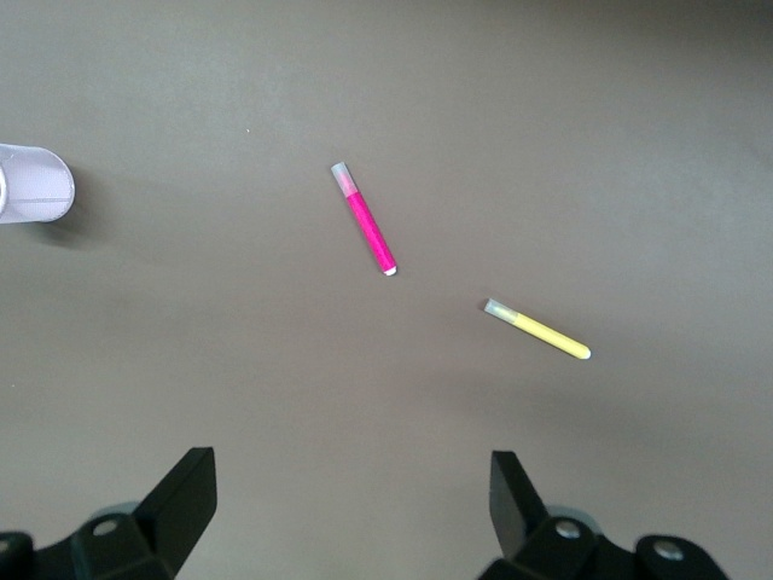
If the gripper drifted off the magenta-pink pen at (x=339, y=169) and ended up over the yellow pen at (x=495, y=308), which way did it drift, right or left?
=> right
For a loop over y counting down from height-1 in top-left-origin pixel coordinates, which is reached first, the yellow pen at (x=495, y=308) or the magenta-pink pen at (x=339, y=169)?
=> the yellow pen
